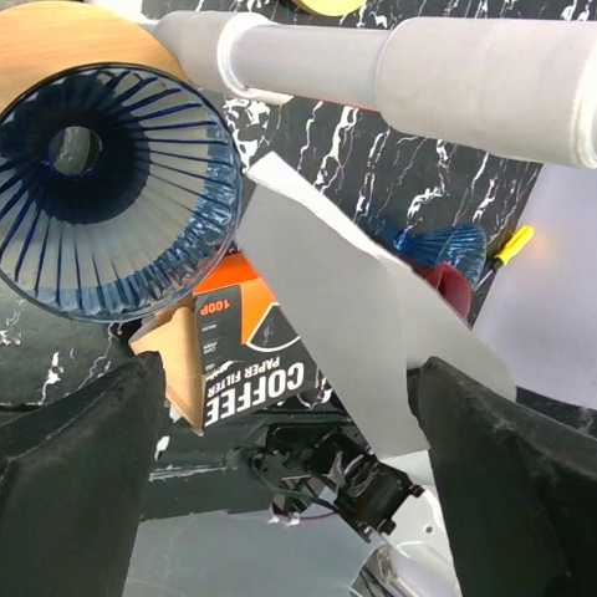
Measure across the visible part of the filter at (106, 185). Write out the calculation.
Real size ≈ 9.4 cm
Edge pixels: (106, 64), (106, 321)
Size in pixels = 321 - 64 = 257 px
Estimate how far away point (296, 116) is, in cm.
46.9
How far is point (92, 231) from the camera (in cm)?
23.7
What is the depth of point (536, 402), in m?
0.147
